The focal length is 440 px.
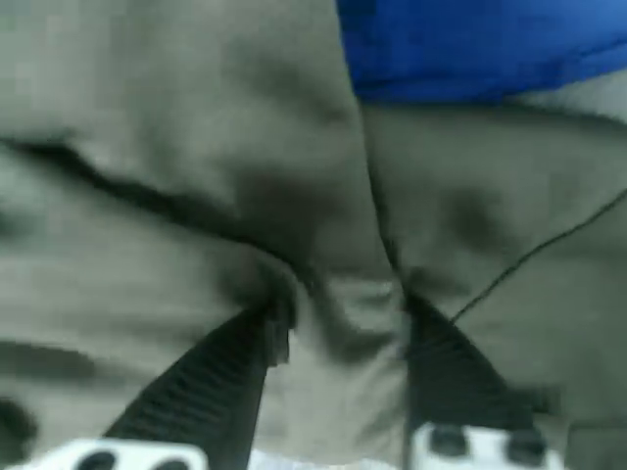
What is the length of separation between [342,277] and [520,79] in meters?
0.068

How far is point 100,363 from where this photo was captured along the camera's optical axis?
139 mm

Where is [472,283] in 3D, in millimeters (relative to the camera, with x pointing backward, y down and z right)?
(-130, 14, 47)

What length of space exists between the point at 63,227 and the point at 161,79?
0.159ft

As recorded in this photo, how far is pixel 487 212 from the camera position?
11.9cm

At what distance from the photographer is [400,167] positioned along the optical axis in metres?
0.114

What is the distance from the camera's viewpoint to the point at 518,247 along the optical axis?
125 mm

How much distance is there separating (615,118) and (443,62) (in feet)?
0.158

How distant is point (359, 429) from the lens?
14.8 centimetres

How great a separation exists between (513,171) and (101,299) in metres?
0.117

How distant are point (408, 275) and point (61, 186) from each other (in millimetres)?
96

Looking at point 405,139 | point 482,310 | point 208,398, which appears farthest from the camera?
point 482,310

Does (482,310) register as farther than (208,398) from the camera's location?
Yes

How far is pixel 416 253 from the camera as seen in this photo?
0.413 ft

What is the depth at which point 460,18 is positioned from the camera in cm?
10.3

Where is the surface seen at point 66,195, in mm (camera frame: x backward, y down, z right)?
(-114, -11, -63)

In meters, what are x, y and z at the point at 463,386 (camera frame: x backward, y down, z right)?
(-0.092, 0.031, 0.032)

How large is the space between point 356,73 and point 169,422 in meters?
0.086

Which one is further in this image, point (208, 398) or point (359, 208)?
point (359, 208)

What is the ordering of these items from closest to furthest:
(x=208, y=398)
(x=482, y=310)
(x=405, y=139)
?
(x=208, y=398) < (x=405, y=139) < (x=482, y=310)

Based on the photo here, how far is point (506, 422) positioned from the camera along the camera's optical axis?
0.083m

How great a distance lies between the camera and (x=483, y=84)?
110 mm
